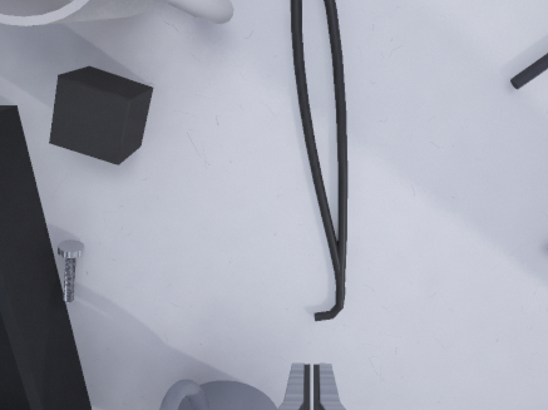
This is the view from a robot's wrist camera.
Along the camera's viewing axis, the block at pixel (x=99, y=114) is 22.3 centimetres out.
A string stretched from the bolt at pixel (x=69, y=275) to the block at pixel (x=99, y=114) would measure 11.6 centimetres.
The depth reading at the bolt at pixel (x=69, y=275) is 29.0 centimetres.
